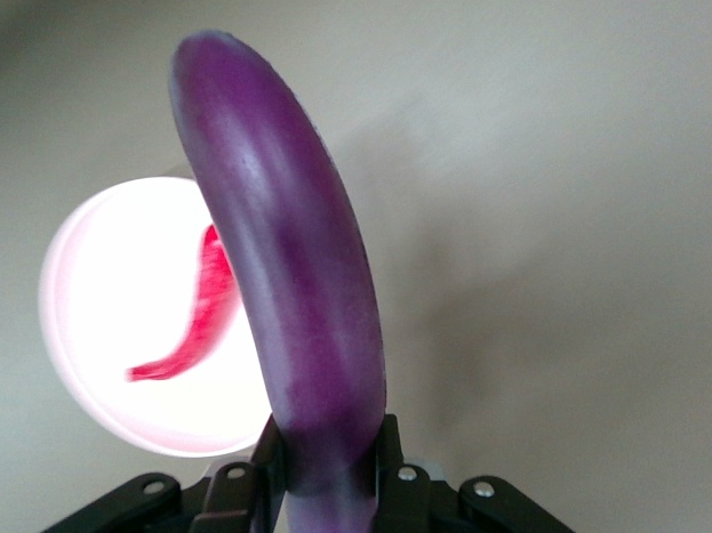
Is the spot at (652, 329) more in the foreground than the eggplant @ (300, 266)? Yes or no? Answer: no
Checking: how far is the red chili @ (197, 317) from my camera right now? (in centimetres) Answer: 28.6
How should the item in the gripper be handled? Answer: Hold it with a gentle but steady grip so its smooth skin doesn't bruise or slip.
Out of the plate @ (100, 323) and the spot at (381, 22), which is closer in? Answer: spot at (381, 22)
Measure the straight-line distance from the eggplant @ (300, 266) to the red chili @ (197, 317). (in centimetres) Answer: 20.1
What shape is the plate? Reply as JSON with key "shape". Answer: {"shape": "round"}
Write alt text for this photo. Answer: A gripper holds a long purple eggplant in front of a bright round plate with a red chili on it.
